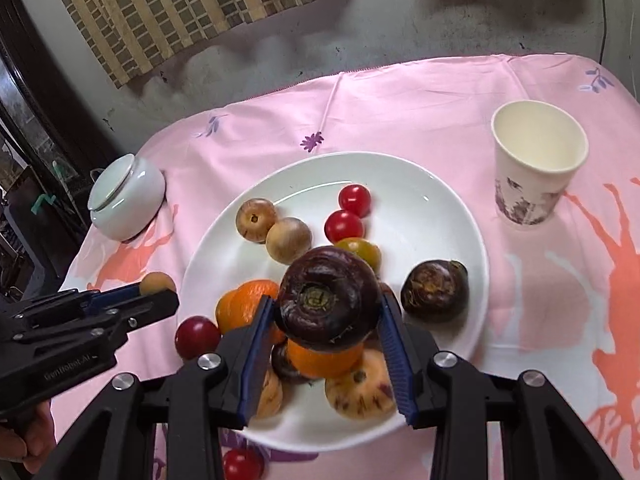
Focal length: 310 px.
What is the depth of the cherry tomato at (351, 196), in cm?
26.4
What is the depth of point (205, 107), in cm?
102.1
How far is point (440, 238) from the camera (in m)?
0.227
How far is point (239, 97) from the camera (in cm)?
98.2
